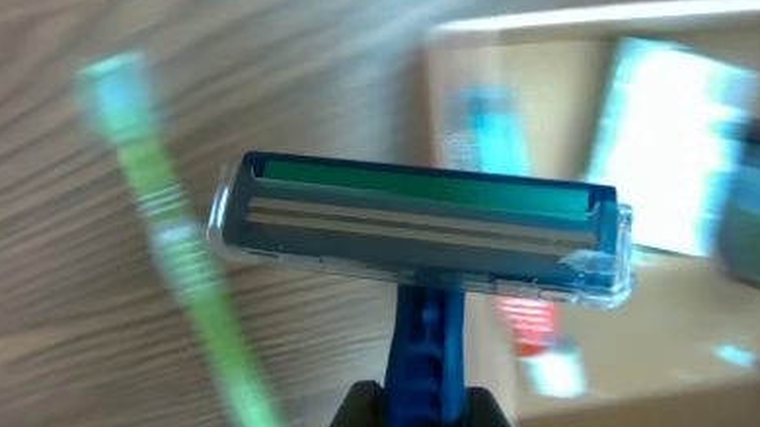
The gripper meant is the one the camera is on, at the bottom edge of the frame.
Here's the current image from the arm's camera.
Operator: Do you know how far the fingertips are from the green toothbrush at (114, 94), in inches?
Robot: 8.7
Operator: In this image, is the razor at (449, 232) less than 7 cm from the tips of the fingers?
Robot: Yep
